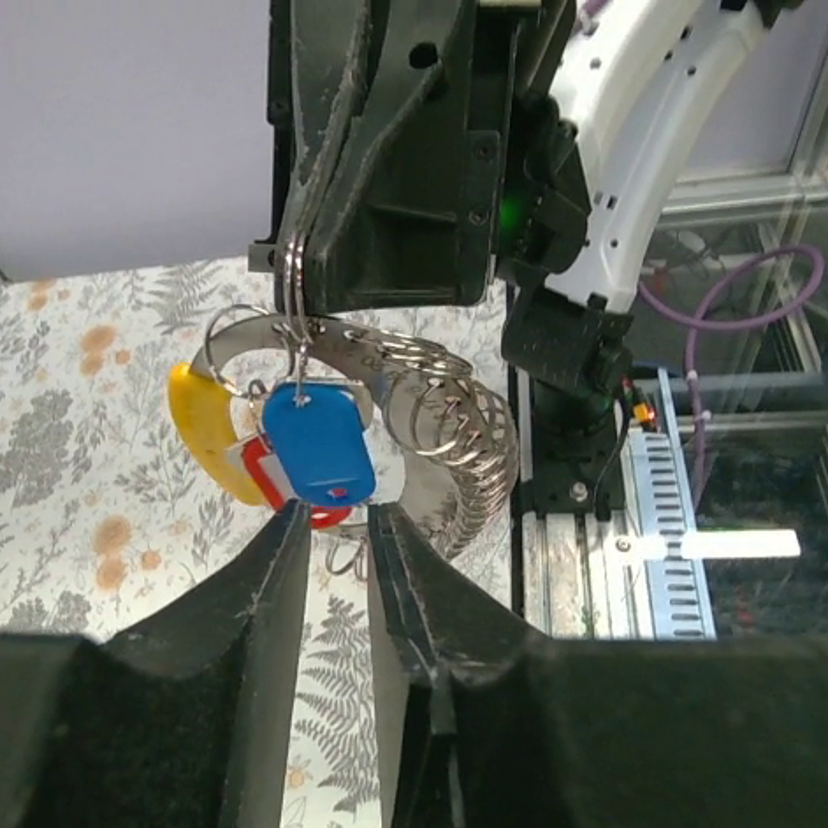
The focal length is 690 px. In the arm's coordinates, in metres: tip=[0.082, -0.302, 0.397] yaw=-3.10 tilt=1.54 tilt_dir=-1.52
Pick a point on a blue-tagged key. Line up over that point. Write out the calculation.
Blue-tagged key: pixel (317, 440)
Spot straight below the gripper: (333, 516)
Offset right in the image: about -0.001 m
Offset up in the image: about 0.011 m
Image right, in the arm's axes = (cos(yaw), sin(yaw)) = (cos(-3.10), sin(-3.10)) = (-0.999, -0.042)
Image up, in the arm's axes = (-sin(yaw), cos(yaw)) = (0.042, -0.999)
Move = offset right * image right + offset up * image up = -0.001 * (-0.999, -0.042) + 0.011 * (0.042, -0.999) = (0.001, -0.011) m
Goal = tip + move = (0.082, -0.302) + (0.001, -0.011) = (0.083, -0.313) m
Distance to move = sqrt(0.001^2 + (-0.011)^2) = 0.011 m
Already lined up (within 0.02 m)? 0.011 < 0.02, so yes
